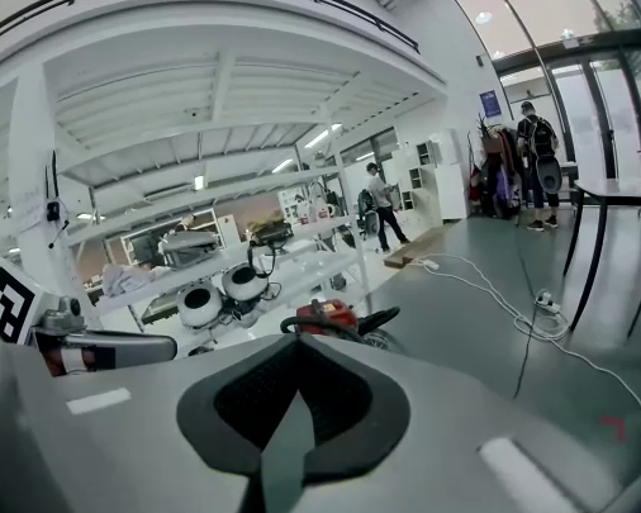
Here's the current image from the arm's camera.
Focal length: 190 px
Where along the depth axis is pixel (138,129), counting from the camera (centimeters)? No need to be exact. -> 153 centimeters
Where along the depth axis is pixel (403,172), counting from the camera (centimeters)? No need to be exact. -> 390 centimeters
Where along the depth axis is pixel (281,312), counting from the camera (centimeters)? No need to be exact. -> 211 centimeters
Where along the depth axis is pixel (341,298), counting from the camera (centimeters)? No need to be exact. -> 203 centimeters
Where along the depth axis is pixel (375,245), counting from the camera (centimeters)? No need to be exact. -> 409 centimeters
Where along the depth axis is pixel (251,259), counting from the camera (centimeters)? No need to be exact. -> 112 centimeters
